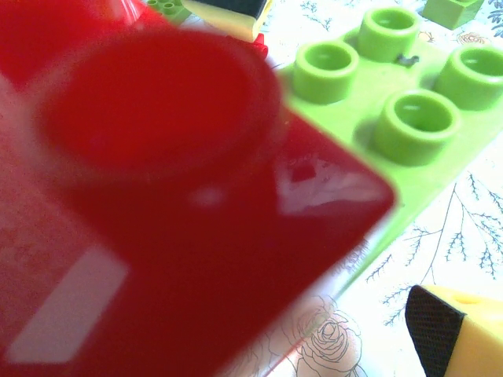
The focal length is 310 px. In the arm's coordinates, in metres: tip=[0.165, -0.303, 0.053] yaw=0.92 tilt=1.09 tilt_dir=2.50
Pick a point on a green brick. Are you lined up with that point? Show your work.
Green brick: pixel (449, 13)
Going straight down, the gripper lands at: (261, 329)
Offset right in the image ≈ 0.157 m
Offset up in the image ≈ 0.231 m
Image right, in the arm's axes = (cos(yaw), sin(yaw)) = (cos(0.92), sin(0.92)) = (0.606, 0.796)
Image up, in the arm's axes = (-sin(yaw), cos(yaw)) = (-0.796, 0.606)
Move = offset right · image right + offset up · image up = 0.157 · (0.606, 0.796) + 0.231 · (-0.796, 0.606) = (-0.089, 0.265) m
Goal = tip + move = (0.165, -0.303) + (-0.089, 0.265) = (0.076, -0.038) m
Length of the move = √((-0.089)² + 0.265²) = 0.280 m
Lined up (within 0.02 m)? 0.280 ≥ 0.02, so no
